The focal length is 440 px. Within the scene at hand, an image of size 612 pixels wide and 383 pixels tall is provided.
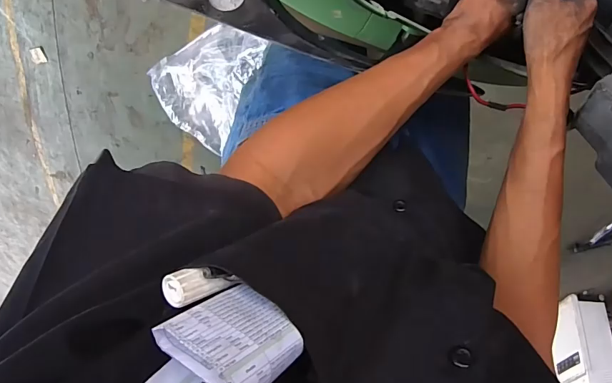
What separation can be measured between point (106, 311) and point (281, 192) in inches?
6.51

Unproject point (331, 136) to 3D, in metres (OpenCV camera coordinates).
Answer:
(0.019, -0.041, 0.324)

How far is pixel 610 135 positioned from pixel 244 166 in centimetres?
31.0

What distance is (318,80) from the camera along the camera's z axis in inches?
18.82

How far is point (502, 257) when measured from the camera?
0.349 m

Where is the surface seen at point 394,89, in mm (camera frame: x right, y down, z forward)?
(74, -86, 359)

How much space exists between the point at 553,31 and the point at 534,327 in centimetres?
26.0

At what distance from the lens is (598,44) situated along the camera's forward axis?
1.263 feet

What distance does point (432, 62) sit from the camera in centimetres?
37.4

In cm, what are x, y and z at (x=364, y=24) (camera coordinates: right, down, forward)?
(6.1, -18.3, 45.7)

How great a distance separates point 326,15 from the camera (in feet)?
1.506

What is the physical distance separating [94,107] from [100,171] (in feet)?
5.267

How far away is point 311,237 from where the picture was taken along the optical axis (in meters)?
0.228

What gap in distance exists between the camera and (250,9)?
13.85 inches

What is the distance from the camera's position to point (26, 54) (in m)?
1.433

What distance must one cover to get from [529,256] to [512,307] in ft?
0.151

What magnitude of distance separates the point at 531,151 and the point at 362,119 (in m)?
0.154

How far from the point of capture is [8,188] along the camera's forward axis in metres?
2.234
